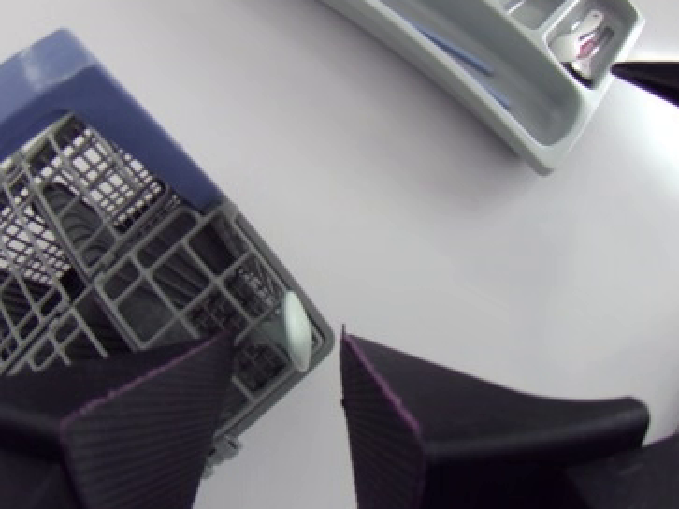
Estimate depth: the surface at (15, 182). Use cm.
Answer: 14.3
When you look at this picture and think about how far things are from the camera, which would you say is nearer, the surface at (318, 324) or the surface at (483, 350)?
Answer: surface at (318, 324)
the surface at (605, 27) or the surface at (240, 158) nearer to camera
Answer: surface at (240, 158)
